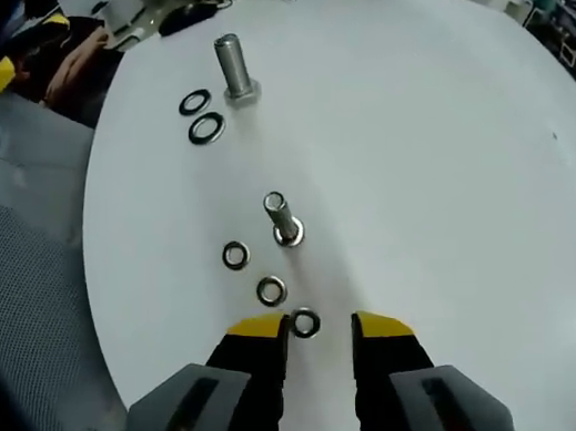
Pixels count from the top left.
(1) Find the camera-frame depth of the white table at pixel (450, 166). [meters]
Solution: Approximately 0.154 m.
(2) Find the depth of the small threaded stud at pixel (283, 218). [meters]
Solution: Approximately 0.107 m.
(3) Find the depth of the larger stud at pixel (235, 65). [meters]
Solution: Approximately 0.155 m.
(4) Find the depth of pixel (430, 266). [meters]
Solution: Approximately 0.135 m.
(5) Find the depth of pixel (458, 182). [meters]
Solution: Approximately 0.150 m.
